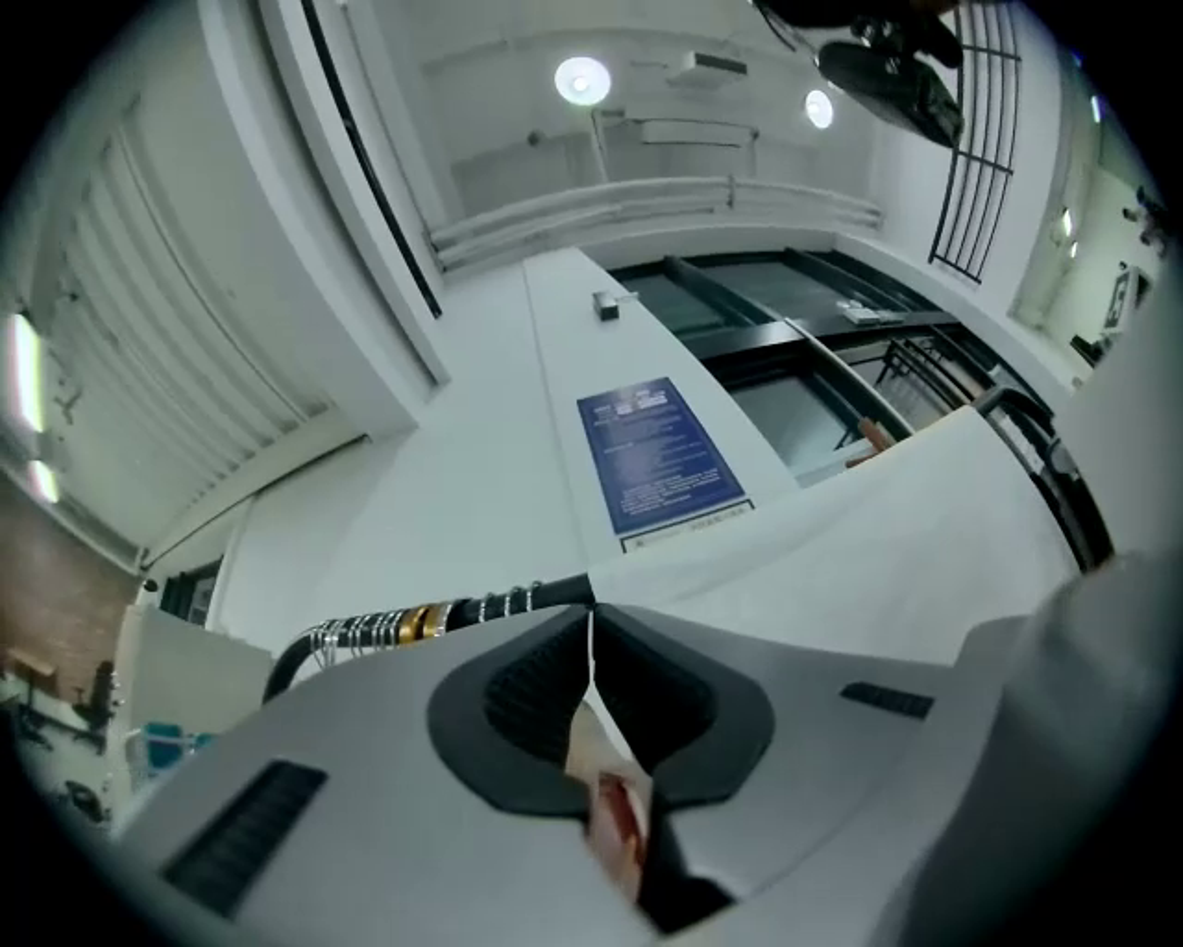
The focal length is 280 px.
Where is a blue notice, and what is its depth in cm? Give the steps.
Location: (664, 461)
Opposite edges: (598, 472), (708, 436)
Apparent span = sqrt((708 - 598)**2 + (472 - 436)**2) = 116 px
Physical span ~ 29.7 cm
Depth = focal length * physical span / apparent span = 280 * 29.7 / 116 = 71.7 cm
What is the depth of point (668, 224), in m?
2.412
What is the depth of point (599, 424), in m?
0.767
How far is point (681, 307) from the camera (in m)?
2.220
